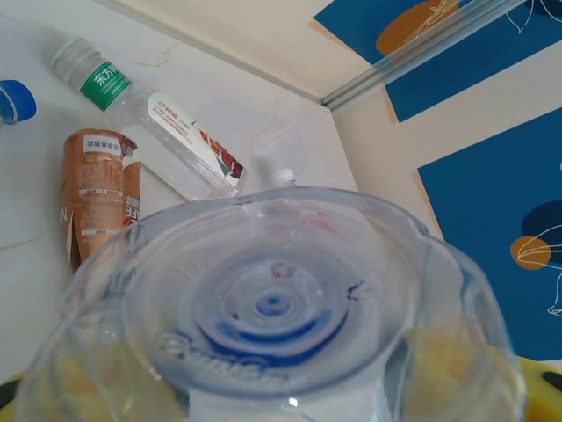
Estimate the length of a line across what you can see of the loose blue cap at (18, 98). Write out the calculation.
Actual size ≈ 3.0 cm
Endpoints: (18, 81), (18, 122)
Apparent size = 122 − 81 = 41 px
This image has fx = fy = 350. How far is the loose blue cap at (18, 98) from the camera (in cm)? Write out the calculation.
Depth = focal length × actual size ÷ apparent size = 350 × 3.0 ÷ 41 = 25.6 cm
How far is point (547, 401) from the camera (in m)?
0.055
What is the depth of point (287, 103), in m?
0.665
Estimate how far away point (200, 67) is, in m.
0.498
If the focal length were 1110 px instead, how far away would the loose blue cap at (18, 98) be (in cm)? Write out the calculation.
Depth = focal length × actual size ÷ apparent size = 1110 × 3.0 ÷ 41 = 81.2 cm
